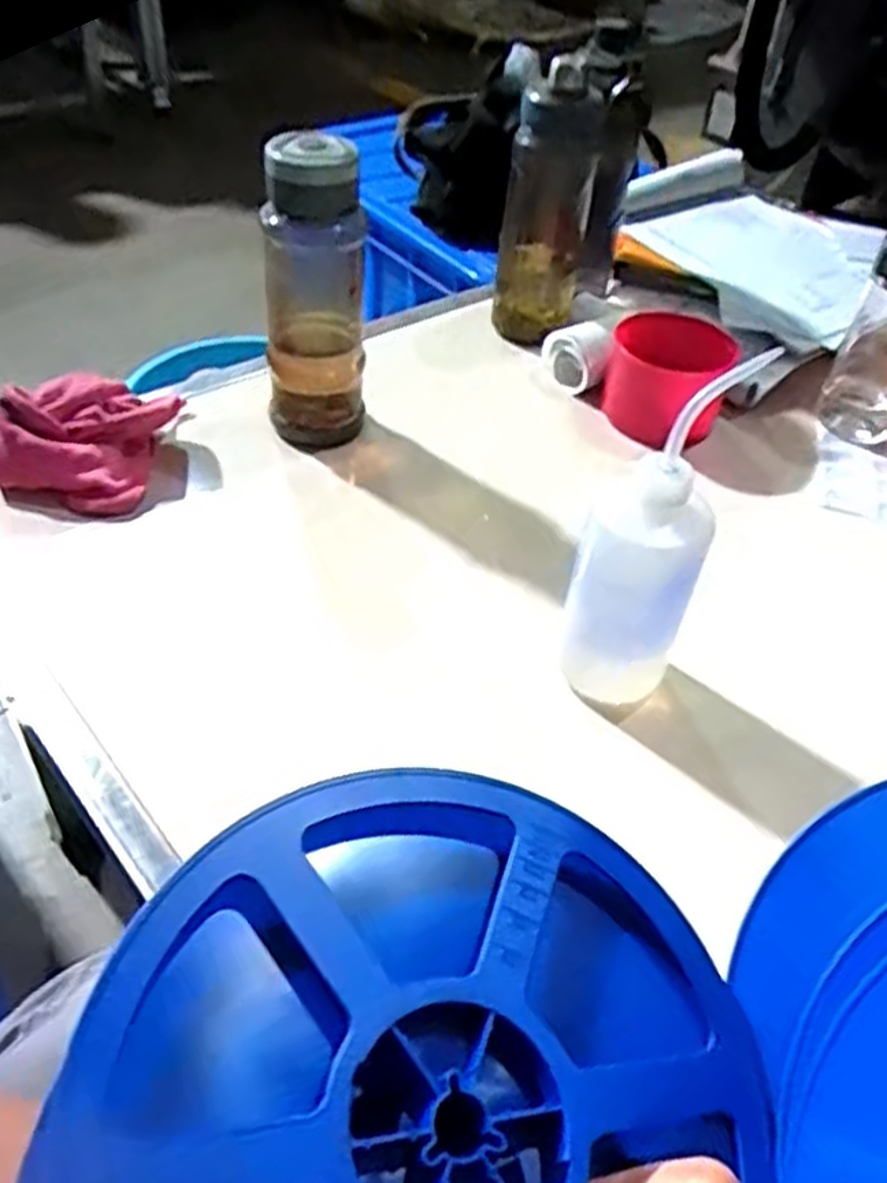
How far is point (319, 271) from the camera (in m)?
0.672
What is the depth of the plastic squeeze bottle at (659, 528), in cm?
53.5
